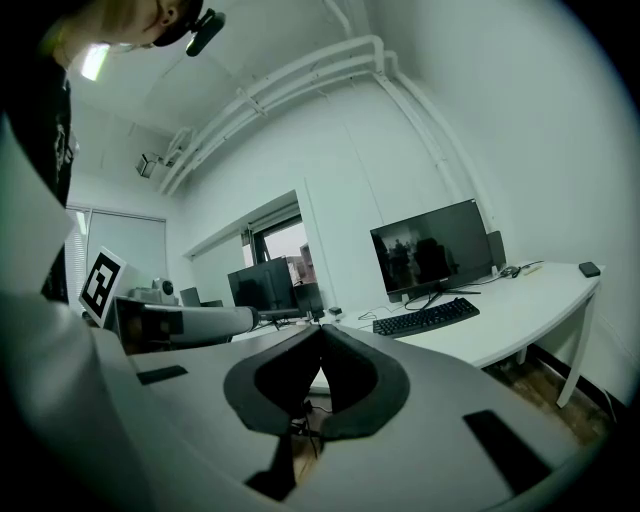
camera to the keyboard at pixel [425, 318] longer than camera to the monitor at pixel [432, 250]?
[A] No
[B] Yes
[A] No
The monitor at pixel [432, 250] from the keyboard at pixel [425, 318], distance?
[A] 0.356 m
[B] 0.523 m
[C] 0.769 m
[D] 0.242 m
[A] 0.356 m
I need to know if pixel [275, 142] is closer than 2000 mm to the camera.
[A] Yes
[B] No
[A] Yes
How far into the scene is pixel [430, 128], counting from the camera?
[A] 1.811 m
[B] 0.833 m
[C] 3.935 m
[B] 0.833 m
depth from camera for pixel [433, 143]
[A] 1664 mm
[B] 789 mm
[B] 789 mm
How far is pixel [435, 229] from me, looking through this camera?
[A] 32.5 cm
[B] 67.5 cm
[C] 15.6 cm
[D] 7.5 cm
[B] 67.5 cm
